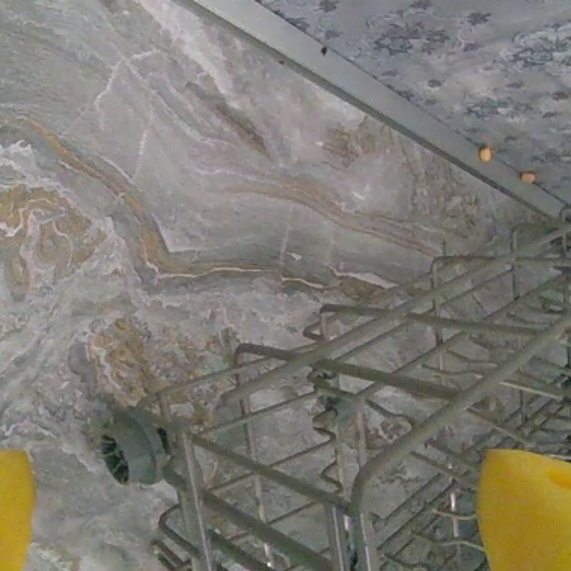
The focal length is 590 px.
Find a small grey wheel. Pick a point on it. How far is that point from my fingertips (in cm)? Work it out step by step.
Where the fingertips would meet: pixel (255, 483), depth ≈ 9.3 cm
Small grey wheel: pixel (134, 448), depth ≈ 25.5 cm
Ahead = object depth − fingertip depth = 25.5 − 9.3 = 16.2 cm
Right of the fingertips ≈ -5.0 cm
Down from the fingertips ≈ 4.6 cm
Total distance = √(ahead² + right² + down²) = √(16.2² + (-5.0)² + 4.6²) = 17.6 cm
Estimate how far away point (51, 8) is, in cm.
26.1
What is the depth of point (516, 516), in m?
0.081
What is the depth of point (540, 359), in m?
0.559
